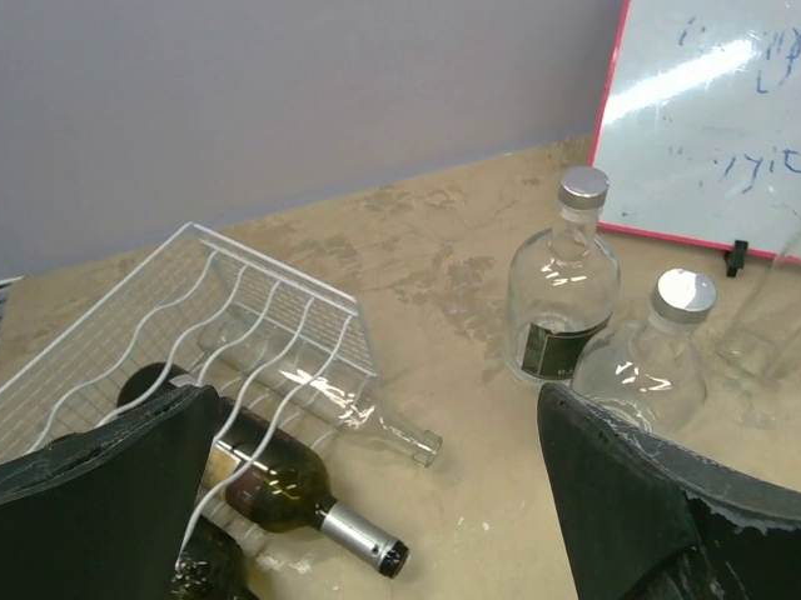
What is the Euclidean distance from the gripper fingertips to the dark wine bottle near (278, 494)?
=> 32.0cm.
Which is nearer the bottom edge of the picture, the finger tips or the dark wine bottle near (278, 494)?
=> The dark wine bottle near (278, 494).
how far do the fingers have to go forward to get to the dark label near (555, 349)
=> 20.2cm.
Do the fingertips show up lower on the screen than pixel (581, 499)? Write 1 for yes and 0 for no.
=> 0.
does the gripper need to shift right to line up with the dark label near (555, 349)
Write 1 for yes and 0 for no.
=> 1
